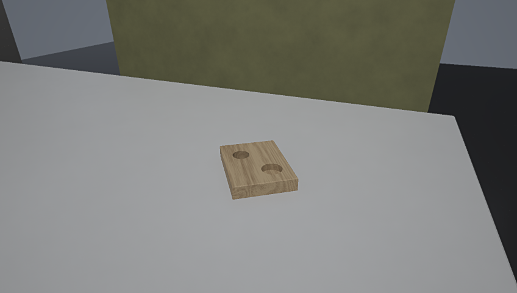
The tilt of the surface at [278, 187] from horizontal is 90 degrees.
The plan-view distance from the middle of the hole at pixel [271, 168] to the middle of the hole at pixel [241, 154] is 3.3 cm.
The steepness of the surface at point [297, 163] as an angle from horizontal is 0 degrees.
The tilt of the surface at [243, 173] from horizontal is 0 degrees.
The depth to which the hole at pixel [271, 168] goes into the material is 0.6 cm.
